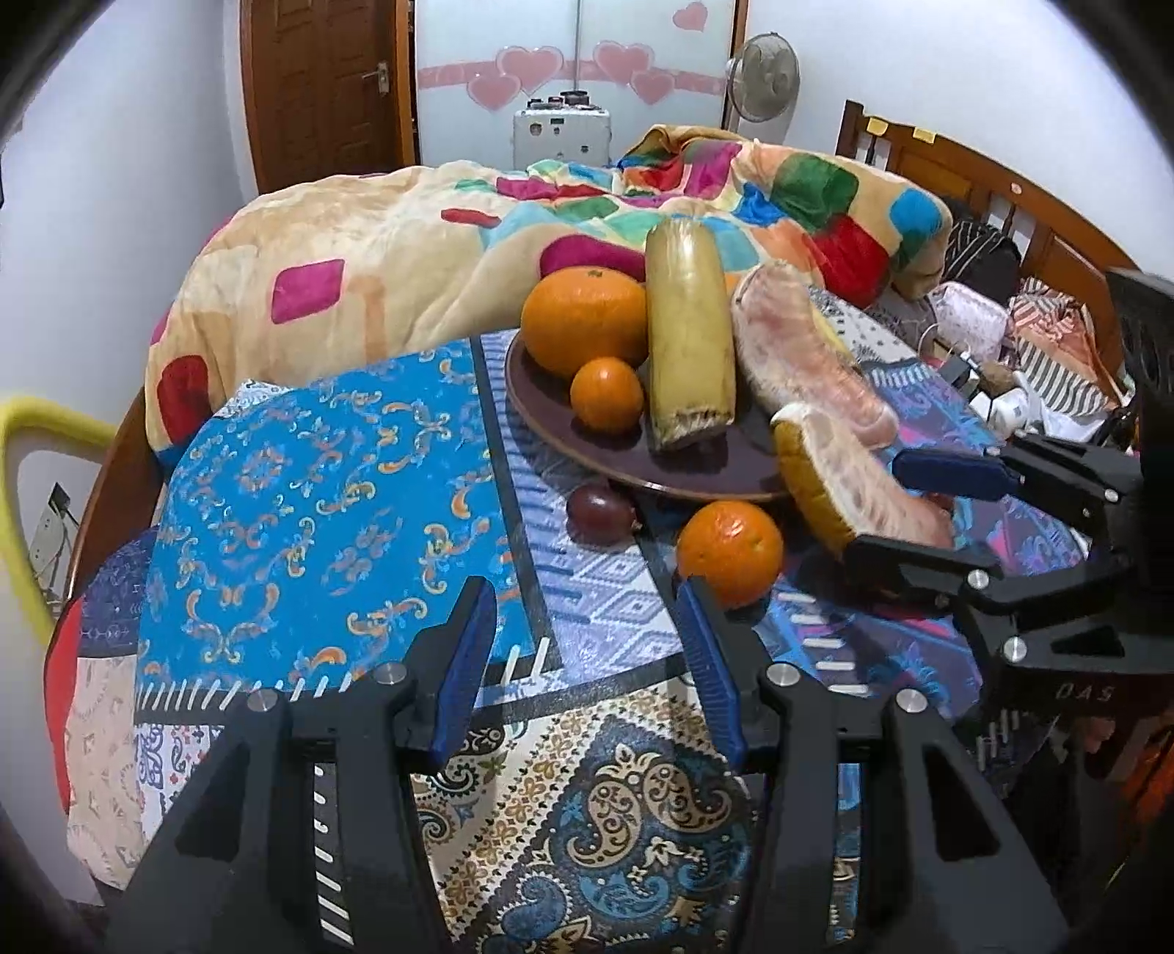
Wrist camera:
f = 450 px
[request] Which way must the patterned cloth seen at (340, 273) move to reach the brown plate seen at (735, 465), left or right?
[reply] right
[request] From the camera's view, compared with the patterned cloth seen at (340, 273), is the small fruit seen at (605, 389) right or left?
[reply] right
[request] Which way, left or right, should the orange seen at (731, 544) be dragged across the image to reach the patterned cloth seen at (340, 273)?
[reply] left
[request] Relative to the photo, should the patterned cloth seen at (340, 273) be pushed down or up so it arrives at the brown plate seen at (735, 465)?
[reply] down
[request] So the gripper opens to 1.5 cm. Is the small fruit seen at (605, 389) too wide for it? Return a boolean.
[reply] True
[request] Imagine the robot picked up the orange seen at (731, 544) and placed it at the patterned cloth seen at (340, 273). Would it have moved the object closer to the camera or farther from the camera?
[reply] farther
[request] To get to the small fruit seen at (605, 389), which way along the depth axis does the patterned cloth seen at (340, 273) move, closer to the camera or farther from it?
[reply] closer
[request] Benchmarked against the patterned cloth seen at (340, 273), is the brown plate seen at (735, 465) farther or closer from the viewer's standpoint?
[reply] closer
